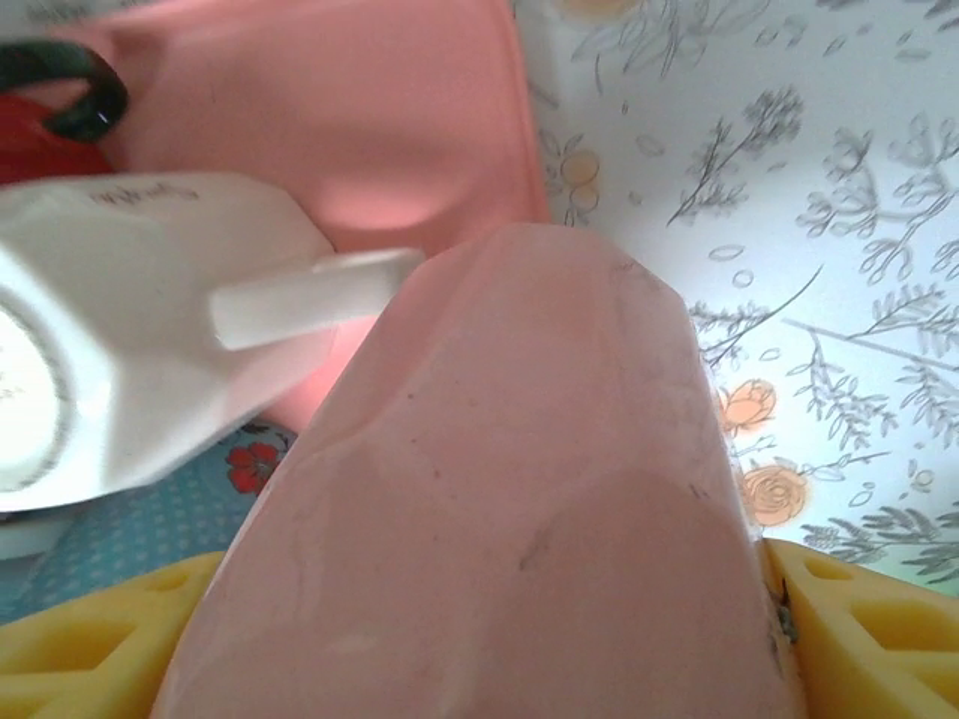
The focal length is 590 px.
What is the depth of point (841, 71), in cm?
18.4
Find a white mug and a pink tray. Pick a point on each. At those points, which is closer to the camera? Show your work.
White mug: pixel (171, 300), depth ≈ 13.0 cm
Pink tray: pixel (378, 108), depth ≈ 19.6 cm
Depths: 13.0 < 19.6
Closer: white mug
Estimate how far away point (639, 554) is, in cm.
6.1
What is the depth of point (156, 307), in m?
0.126
